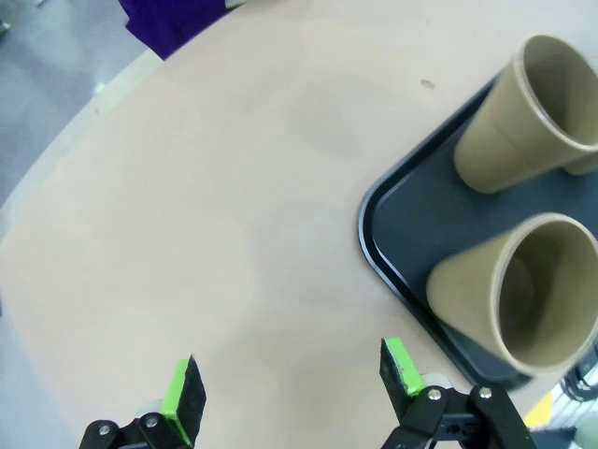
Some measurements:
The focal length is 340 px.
From this vantage point, how far off is the surface at (203, 351)? Report lengths in millimetres. Leave out the unit. Answer: 304
Quick one: depth of the surface at (339, 389)? Report lengths in millimetres. Leave out the unit. Answer: 291
Can you measure the surface at (210, 63) to the surface at (100, 83)? Report lengths in millimetres. Leave out the unit. Answer: 1424
